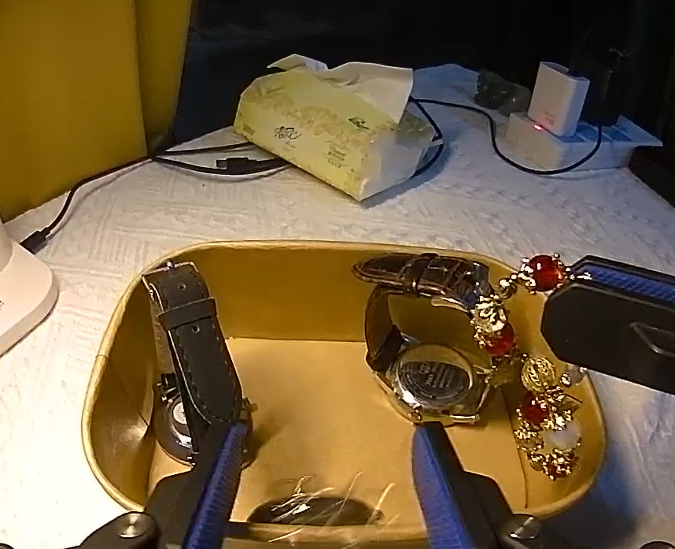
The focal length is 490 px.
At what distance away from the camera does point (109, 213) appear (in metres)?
0.297

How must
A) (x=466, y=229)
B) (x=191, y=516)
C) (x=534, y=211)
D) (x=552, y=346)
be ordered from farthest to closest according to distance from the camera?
(x=534, y=211) > (x=466, y=229) > (x=552, y=346) > (x=191, y=516)

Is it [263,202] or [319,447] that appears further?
[263,202]

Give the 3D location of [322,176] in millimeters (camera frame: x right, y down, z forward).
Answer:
(-10, -64, 316)

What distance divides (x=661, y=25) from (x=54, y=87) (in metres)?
0.977

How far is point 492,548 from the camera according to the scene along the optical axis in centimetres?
7.0

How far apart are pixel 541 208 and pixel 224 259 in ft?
0.832

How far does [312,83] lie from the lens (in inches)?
12.57

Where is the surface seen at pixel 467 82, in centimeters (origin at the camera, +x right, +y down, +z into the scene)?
(16.0, -23.7, 55.0)

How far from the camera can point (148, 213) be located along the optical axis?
300 millimetres

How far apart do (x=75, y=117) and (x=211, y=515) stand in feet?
0.968

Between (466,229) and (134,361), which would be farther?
(466,229)

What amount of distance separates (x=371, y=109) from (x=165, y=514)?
28.5 centimetres

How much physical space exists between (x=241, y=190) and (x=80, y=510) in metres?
0.233

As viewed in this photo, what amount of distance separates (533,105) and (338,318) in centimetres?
31.4

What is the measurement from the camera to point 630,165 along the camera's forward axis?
1.365ft

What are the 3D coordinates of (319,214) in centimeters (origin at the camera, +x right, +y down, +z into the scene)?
(-1.2, -3.9, 31.0)

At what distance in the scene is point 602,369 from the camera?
92mm

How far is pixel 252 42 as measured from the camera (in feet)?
1.644

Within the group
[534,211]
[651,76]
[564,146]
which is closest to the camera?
[534,211]

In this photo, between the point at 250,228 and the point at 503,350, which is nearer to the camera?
the point at 503,350

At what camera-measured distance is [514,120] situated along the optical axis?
41.4 cm

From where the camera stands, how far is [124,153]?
1.098ft
